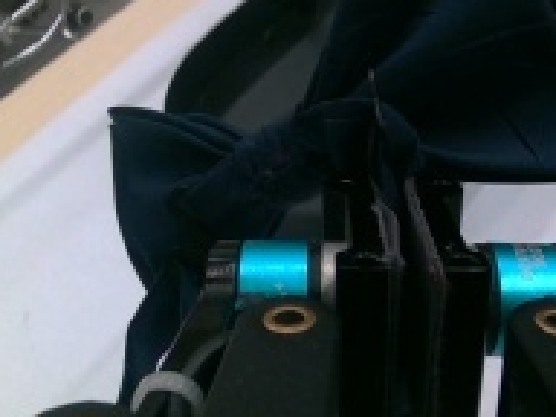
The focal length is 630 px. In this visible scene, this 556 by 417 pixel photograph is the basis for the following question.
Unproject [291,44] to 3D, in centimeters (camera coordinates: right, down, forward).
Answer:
(0.8, -9.6, 36.9)

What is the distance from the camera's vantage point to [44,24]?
59.21 inches

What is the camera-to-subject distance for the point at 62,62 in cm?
42.5

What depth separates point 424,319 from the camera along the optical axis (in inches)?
3.19

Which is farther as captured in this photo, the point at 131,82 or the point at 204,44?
the point at 131,82

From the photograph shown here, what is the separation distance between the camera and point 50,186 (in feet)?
1.086

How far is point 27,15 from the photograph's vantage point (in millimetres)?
1442

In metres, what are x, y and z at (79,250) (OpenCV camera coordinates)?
(-0.092, 0.019, 0.302)

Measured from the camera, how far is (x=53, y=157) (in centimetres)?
34.4

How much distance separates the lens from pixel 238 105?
34.5 centimetres

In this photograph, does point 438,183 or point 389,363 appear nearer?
point 389,363

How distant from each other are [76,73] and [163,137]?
312 mm

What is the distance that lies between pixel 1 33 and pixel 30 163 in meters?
1.173

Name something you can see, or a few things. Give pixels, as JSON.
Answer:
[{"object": "bow tie", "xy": [464, 30]}]

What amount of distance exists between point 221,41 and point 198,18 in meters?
0.068

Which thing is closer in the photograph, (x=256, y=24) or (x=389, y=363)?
(x=389, y=363)

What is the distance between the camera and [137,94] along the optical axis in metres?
0.364
